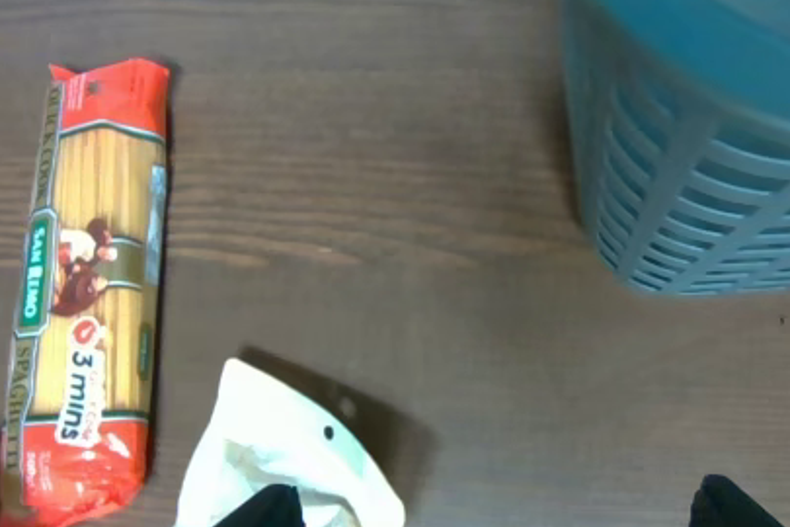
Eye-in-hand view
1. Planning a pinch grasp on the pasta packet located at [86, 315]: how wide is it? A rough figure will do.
8 centimeters
